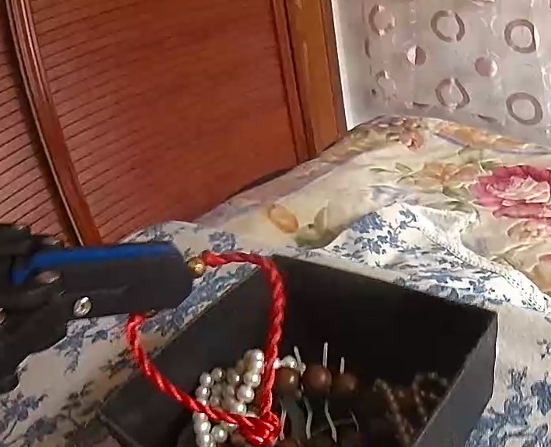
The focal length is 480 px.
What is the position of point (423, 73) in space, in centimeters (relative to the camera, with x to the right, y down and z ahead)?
(62.4, -71.0, 204.6)

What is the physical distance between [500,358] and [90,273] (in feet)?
0.66

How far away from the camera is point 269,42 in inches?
49.89

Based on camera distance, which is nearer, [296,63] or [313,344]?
[313,344]

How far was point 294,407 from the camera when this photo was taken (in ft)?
0.66

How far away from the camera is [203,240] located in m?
0.43

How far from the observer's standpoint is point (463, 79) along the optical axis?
192.8cm

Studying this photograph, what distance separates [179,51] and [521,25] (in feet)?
4.46

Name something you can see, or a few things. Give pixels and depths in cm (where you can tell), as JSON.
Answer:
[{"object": "red cord bracelet", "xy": [263, 428]}, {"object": "wooden wardrobe", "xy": [130, 26], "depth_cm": 96.0}, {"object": "white pearl string", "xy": [223, 399]}, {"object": "black open box", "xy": [448, 368]}]

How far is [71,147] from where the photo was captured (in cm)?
91.1

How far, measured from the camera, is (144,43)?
3.269 feet

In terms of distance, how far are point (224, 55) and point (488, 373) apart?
3.706 ft

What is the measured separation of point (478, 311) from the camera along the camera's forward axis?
17.9cm

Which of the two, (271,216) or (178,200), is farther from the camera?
(178,200)

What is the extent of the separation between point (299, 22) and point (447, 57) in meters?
0.93

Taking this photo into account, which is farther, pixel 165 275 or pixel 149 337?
pixel 149 337

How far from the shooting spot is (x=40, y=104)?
0.84 meters

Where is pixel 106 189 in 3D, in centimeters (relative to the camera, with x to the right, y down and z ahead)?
(-36.3, -8.8, 98.8)
